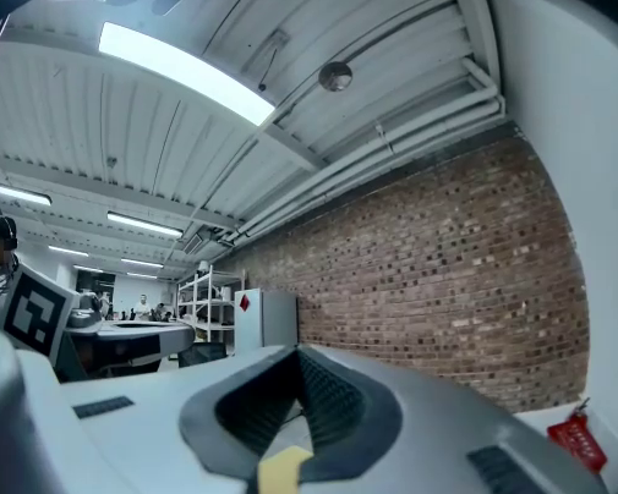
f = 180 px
### The spot at (198, 212) — depth? Tell me briefly.
2.51m.

### the spot at (414, 294) vs the spot at (240, 307), which is further away
Answer in a sentence.
That would be the spot at (240, 307).

### If I'm looking through this camera, how far away is the spot at (167, 193)? Tell me briefly.
Looks like 2.11m.

### If I'm looking through this camera, how far away is the spot at (415, 264)? Answer in a sentence.
It's 1.36m away.

### From the camera, how far is the spot at (258, 212)? Tell me briefly.
Maybe 2.79m.

### How far is the spot at (167, 193) located from the spot at (414, 294)? Tell me briefly.
About 3.09m apart.

### Kindly provide the distance between the spot at (198, 212) and the spot at (240, 307). Tell me briefly.
roughly 1.65m

### depth from camera for the spot at (164, 263)
Tell me briefly.
3.98m from the camera.

